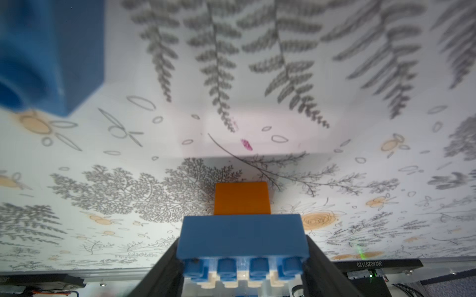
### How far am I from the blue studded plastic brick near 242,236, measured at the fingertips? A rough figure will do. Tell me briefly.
About 2 cm.

